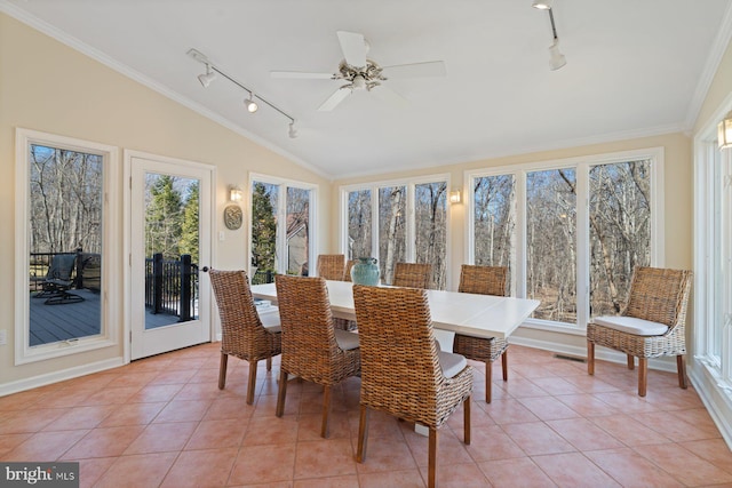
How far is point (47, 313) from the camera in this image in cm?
307

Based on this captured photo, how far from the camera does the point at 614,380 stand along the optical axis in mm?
3000

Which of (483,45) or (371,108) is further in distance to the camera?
(371,108)

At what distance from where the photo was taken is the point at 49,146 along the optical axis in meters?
3.03

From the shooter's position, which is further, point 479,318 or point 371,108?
point 371,108

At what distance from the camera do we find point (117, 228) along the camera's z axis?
3.38 meters

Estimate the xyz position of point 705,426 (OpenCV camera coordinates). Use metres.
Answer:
(2.25, 1.21, 2.25)

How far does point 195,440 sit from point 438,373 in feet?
5.22

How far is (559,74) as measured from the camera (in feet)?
8.86

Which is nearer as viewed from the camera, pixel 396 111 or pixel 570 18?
pixel 570 18

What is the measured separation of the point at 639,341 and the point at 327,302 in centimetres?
251

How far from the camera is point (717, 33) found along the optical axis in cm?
216

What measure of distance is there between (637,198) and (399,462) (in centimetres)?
342

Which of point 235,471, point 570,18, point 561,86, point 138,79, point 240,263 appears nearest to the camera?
point 235,471

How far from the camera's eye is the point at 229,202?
4309 millimetres

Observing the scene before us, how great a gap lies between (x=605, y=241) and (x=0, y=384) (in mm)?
5631

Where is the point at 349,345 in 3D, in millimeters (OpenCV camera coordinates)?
(-115, 705, 2354)

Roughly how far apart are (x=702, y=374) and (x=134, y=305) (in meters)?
5.14

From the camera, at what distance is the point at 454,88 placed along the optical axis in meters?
3.03

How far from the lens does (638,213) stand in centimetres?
342

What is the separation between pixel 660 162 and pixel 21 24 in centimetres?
574

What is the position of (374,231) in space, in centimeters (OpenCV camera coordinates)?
(13, -20, 528)

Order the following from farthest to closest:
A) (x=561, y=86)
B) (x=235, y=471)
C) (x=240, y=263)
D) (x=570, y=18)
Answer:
(x=240, y=263) → (x=561, y=86) → (x=570, y=18) → (x=235, y=471)
